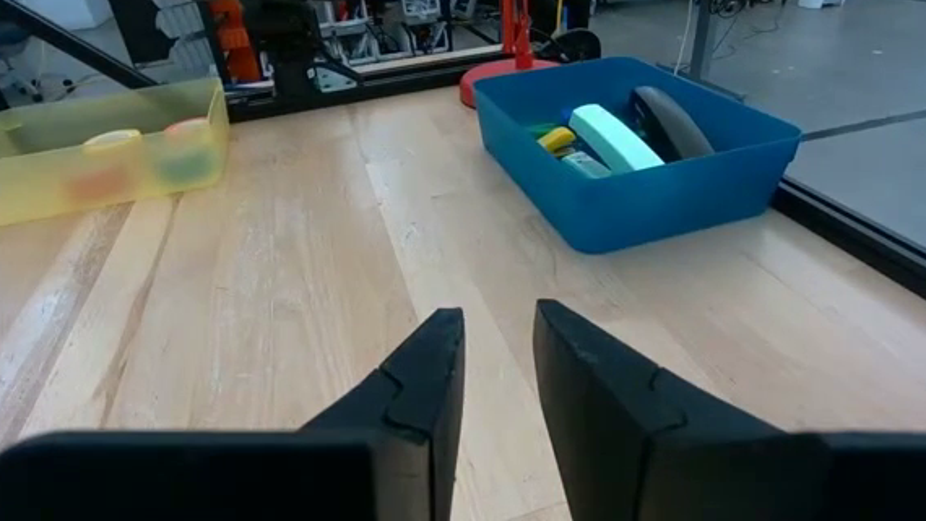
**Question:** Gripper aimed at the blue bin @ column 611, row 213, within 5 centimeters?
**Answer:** no

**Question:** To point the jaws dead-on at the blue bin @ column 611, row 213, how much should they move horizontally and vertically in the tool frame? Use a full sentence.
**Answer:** It's 10.5 centimeters right and 6.2 centimeters down in the gripper's frame.

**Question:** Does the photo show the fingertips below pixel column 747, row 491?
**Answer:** No.

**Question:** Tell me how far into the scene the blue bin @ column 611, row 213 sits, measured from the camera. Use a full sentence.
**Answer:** The blue bin @ column 611, row 213 has a depth from the camera of 36.6 centimeters.

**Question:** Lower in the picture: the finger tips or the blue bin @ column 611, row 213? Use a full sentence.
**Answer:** The finger tips are lower in the picture.

